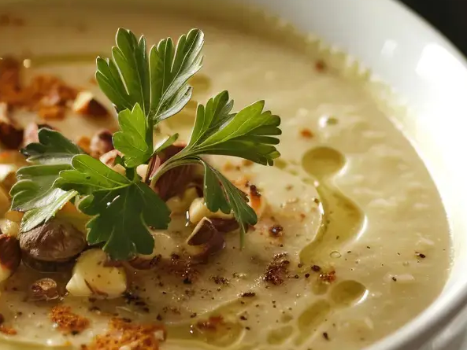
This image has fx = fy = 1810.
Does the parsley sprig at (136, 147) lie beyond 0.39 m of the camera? No
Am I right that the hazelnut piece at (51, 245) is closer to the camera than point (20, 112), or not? Yes
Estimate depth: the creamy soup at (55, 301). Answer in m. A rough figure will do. 0.28
